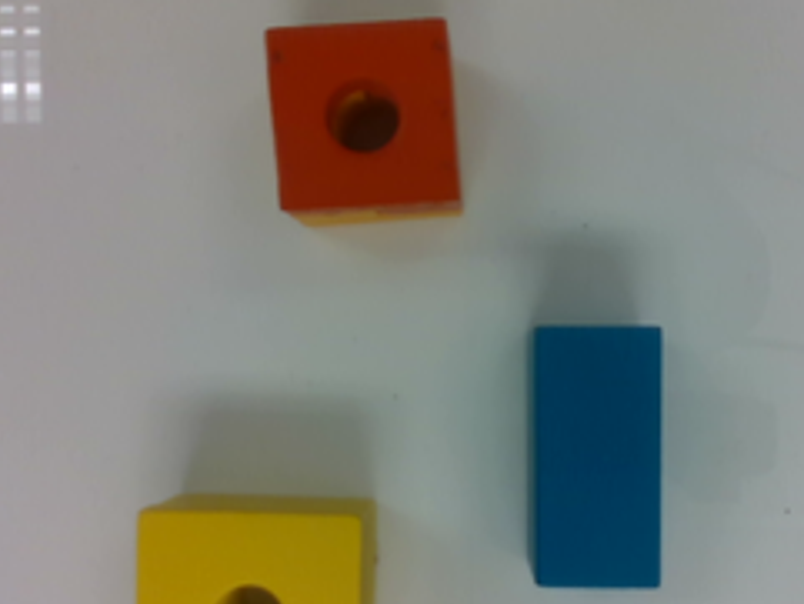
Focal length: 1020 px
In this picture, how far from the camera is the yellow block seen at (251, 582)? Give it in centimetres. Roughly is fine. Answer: about 23 cm
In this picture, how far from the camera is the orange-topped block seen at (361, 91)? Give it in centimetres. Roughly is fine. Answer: about 24 cm
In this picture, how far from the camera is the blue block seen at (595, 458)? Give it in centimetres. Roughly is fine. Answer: about 23 cm
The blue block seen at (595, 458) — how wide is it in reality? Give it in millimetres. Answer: about 28 mm
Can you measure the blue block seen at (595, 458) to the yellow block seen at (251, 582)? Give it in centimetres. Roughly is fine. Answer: about 8 cm
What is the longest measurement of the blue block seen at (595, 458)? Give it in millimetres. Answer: about 58 mm
